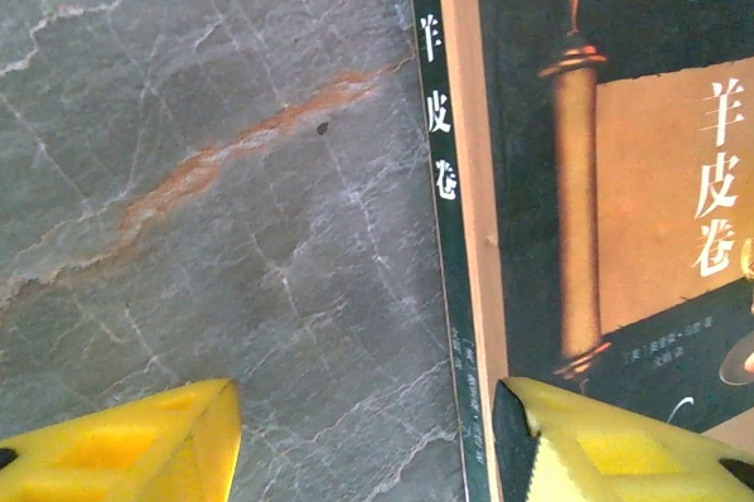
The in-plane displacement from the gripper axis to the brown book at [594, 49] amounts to 45 mm right and 60 mm up.
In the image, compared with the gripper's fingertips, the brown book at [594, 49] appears higher.
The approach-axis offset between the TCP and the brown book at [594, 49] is 36 mm.
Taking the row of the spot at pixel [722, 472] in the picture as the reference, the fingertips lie above it.
